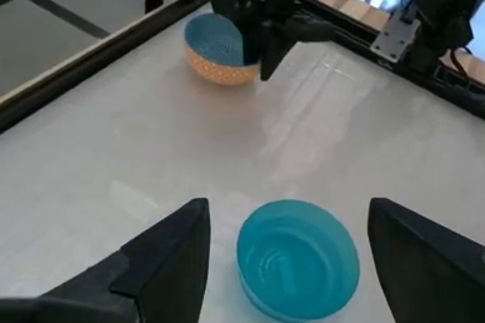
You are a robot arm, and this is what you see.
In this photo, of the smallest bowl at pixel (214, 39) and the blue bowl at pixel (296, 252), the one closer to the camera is the blue bowl.
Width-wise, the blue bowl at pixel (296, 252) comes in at 0.117 meters.
